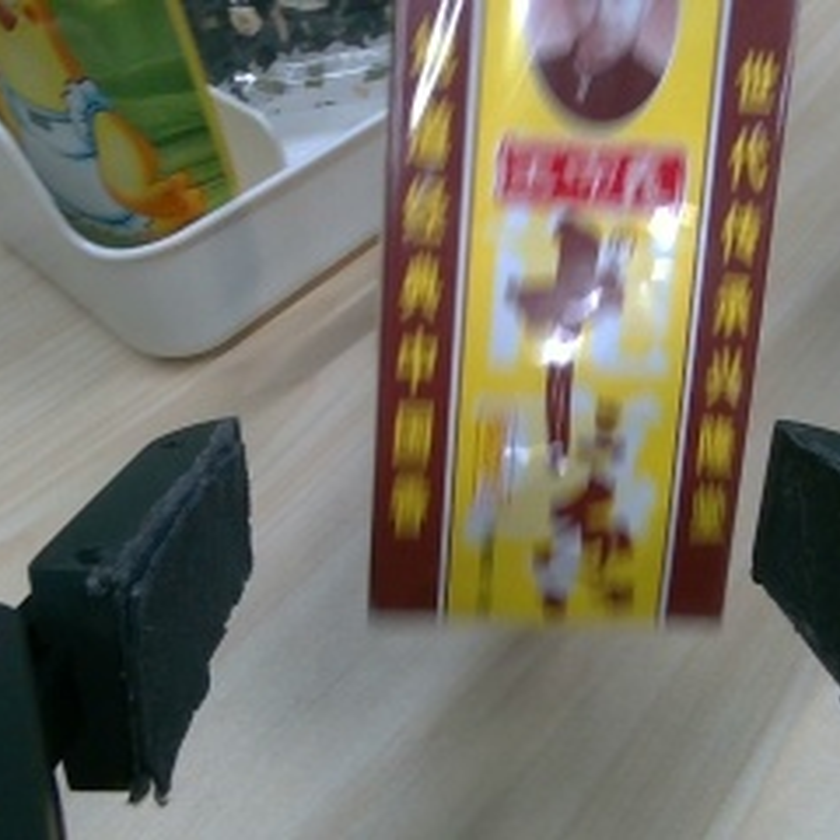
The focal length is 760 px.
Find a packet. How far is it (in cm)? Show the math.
Position in the image: (589, 113)
Edges: (386, 298), (756, 316)
Span in pixels = sqrt((756 - 386)^2 + (316 - 298)^2) = 370 px
Actual span: about 5.7 cm
Depth = focal length * actual span / span in pixels = 760 * 5.7 / 370 = 11.7 cm
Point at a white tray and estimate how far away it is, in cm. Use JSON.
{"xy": [176, 288], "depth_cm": 20.8}
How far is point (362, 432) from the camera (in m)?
0.22
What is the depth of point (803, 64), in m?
0.33
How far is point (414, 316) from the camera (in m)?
0.12
